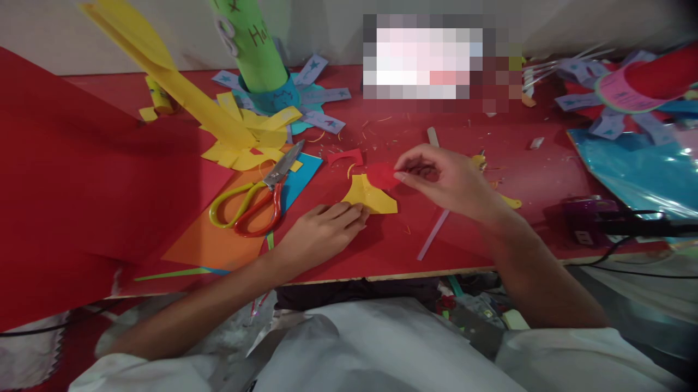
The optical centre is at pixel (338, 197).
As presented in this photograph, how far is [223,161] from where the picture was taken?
30.9 centimetres

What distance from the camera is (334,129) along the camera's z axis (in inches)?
12.96

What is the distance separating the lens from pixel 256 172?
310mm

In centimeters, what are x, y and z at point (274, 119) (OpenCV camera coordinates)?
(-11.9, -19.3, 32.2)

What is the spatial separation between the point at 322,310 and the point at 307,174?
1.150ft

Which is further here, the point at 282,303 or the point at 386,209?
the point at 282,303

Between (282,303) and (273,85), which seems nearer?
(273,85)

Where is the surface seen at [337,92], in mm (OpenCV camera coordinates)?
(-3, -283, 349)

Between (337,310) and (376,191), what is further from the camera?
(337,310)

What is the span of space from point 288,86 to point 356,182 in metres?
0.25

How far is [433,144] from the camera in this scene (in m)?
0.33

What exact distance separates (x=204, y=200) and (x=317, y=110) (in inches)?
11.89

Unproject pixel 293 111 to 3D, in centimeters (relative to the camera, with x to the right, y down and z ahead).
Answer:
(-8.4, -21.3, 32.0)

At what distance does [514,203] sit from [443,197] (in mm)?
192

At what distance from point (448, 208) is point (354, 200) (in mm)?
142

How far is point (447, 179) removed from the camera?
0.20m

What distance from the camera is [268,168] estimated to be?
0.31 m

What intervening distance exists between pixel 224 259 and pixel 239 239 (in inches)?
1.84

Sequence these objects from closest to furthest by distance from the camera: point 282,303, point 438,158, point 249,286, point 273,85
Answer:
point 438,158 < point 249,286 < point 273,85 < point 282,303

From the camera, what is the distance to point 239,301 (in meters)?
0.22

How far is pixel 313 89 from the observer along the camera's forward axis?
0.35 metres

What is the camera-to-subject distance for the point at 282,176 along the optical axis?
299mm

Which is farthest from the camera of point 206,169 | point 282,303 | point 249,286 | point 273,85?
point 282,303
